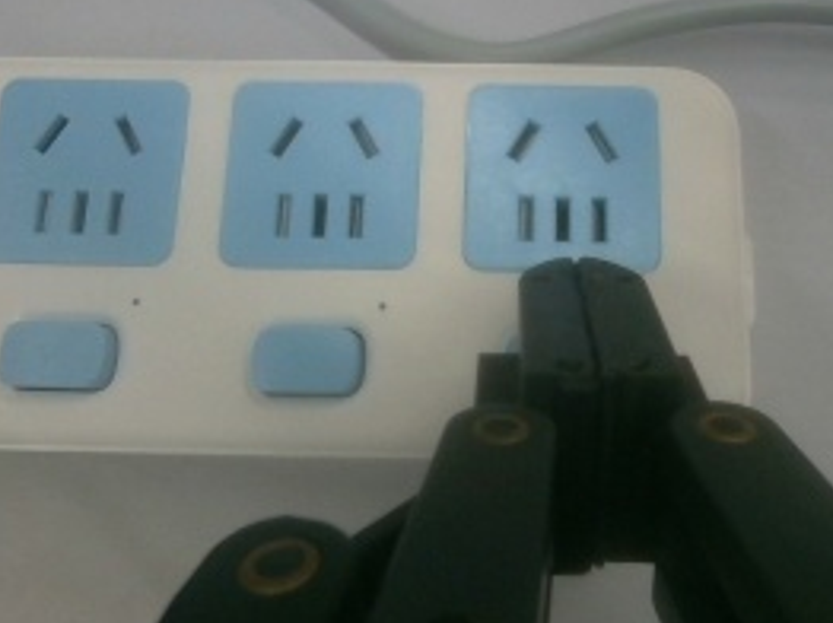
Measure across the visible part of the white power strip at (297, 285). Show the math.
Real size ≈ 6.9 cm
Edge pixels: (297, 65), (297, 452)
Apparent size = 452 - 65 = 387 px
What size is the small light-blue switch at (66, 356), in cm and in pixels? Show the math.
Real size ≈ 1.9 cm
Edge pixels: (1, 356), (116, 356)
Apparent size = 116 - 1 = 115 px
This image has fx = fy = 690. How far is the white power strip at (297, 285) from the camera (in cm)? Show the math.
Depth = focal length · real size / apparent size = 690 · 6.9 / 387 = 12.3 cm
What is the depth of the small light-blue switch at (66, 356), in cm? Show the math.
Depth = focal length · real size / apparent size = 690 · 1.9 / 115 = 11.4 cm
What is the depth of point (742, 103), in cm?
15.9
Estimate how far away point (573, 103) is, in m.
0.127
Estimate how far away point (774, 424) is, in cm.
7.3
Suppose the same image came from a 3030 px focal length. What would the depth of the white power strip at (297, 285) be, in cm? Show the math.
Depth = focal length · real size / apparent size = 3030 · 6.9 / 387 = 54.0 cm
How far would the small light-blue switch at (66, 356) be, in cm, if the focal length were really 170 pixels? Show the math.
Depth = focal length · real size / apparent size = 170 · 1.9 / 115 = 2.8 cm
